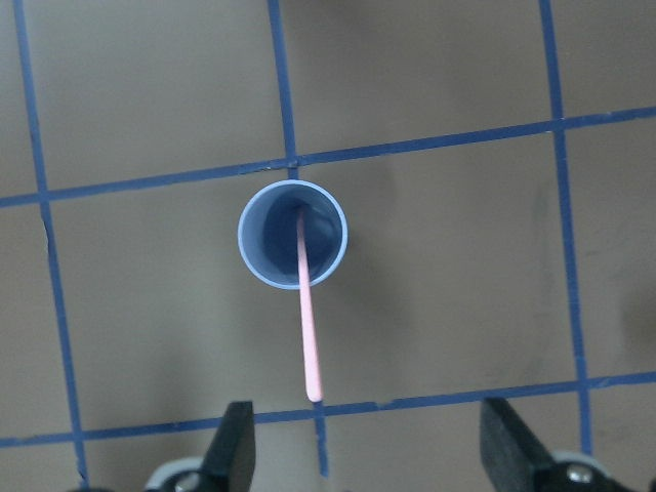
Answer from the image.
- the cup seen at column 293, row 234 observed depth (cm): 44.2
- the chopstick seen at column 308, row 329 range from camera (cm): 34.1
- range to the spot at pixel column 452, row 268 (cm): 43.7
- sensor-to-spot at pixel column 516, row 408 distance (cm): 43.9
- estimated depth of the spot at pixel column 204, row 295 (cm): 45.2
- measured depth of the spot at pixel column 294, row 69 (cm): 43.6
